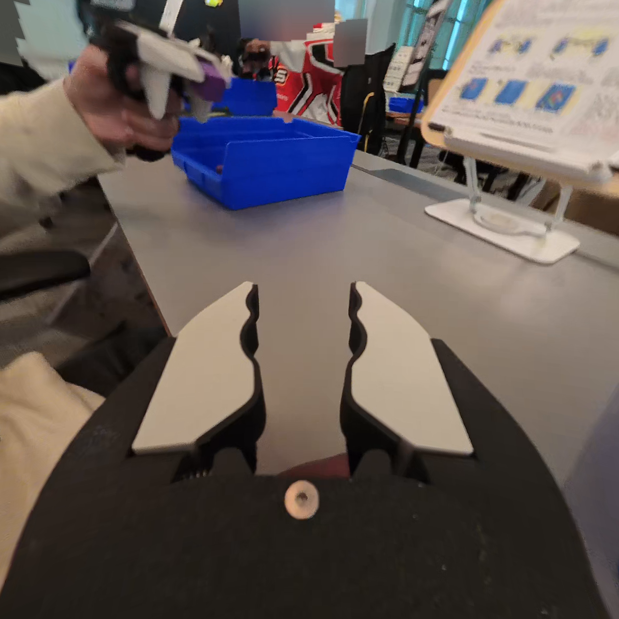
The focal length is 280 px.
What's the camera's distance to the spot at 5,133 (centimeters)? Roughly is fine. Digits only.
29
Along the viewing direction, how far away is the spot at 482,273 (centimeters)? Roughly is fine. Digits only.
38
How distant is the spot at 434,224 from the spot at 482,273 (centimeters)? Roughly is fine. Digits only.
16
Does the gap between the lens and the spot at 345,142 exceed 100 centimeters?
no
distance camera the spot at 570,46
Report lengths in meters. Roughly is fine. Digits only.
0.36
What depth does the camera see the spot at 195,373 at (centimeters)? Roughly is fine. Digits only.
8
